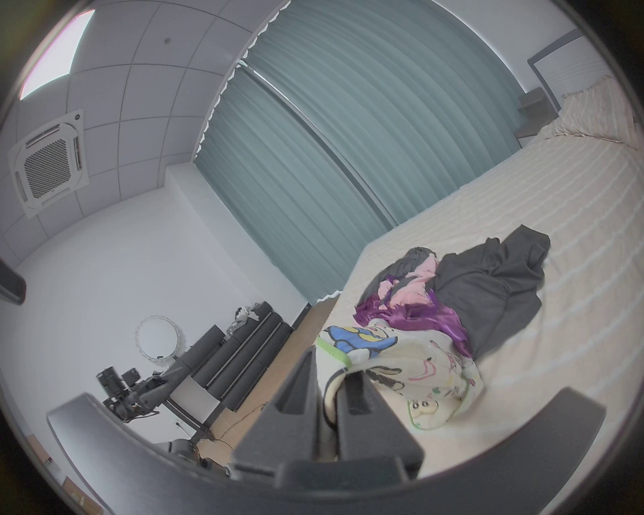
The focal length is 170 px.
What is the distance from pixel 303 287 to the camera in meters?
2.38

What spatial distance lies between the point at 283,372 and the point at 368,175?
6.458 feet

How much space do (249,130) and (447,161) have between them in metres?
1.95

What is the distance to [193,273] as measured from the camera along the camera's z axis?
1863 mm

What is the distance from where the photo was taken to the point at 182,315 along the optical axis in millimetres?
1593

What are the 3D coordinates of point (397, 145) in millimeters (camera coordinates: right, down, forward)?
(606, -897, 1165)

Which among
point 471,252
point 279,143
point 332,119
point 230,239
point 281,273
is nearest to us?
point 471,252

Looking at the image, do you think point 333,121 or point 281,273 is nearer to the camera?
point 333,121

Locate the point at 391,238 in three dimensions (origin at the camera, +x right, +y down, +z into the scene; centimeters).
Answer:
(48.2, -13.1, 114.1)

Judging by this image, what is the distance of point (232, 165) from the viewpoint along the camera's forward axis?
1.86 meters

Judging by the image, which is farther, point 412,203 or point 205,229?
point 205,229

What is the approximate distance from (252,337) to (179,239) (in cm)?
159.3

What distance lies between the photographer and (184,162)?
6.502 feet

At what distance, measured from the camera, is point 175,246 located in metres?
1.82

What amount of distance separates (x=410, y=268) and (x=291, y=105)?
5.617 feet

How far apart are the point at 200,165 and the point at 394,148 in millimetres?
2624

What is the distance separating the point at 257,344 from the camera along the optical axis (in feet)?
5.71

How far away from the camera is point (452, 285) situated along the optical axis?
12.68 inches

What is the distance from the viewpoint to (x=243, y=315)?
1.90m

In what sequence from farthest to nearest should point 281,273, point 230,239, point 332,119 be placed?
point 281,273 > point 230,239 > point 332,119

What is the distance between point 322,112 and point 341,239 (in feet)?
4.01

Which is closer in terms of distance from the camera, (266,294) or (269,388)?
(269,388)

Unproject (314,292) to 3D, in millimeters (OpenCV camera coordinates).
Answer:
(-98, 476, 2343)
